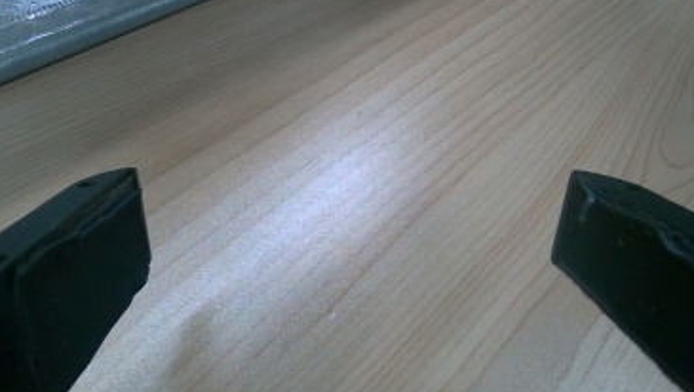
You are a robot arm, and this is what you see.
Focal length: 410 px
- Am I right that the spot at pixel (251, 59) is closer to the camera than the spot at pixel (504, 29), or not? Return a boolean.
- true
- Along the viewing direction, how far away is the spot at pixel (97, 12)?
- 17.8 centimetres or so.
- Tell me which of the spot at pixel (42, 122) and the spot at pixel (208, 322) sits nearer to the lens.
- Looks like the spot at pixel (208, 322).
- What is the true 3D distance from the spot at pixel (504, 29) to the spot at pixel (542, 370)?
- Roughly 17.1 centimetres.
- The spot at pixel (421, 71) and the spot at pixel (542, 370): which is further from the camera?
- Probably the spot at pixel (421, 71).
